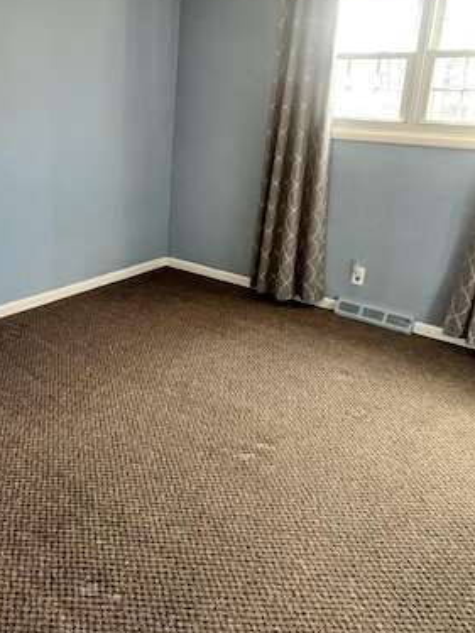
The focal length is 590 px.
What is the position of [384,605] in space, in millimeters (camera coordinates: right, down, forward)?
(397, 824, 1924)

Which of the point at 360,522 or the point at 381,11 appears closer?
the point at 360,522

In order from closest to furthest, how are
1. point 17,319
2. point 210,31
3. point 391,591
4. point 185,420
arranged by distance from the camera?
point 391,591 < point 185,420 < point 17,319 < point 210,31

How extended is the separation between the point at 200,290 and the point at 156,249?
0.62 m

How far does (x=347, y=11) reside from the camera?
3.73 m

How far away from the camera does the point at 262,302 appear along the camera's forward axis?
424 cm

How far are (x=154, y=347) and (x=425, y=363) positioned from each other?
149cm

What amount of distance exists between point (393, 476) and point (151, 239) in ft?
9.02

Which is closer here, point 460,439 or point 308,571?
point 308,571

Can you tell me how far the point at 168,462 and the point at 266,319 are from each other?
1.72 metres

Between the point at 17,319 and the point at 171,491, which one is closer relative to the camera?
the point at 171,491

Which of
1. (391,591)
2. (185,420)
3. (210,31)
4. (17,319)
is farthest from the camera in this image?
(210,31)

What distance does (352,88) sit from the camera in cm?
386

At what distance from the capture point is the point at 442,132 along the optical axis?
11.9 ft

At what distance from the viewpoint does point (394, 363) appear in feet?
11.6

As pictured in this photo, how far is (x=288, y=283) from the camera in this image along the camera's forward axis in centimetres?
414

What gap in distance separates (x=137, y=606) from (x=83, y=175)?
284 cm

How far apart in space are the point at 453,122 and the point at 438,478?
2072 millimetres

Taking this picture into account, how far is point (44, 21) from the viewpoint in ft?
10.5

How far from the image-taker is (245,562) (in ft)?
6.48

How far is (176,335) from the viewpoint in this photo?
3552 mm

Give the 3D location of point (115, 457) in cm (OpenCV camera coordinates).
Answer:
(-50, 55, 236)

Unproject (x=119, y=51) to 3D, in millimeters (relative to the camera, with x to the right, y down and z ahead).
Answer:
(-809, -1801, 3793)
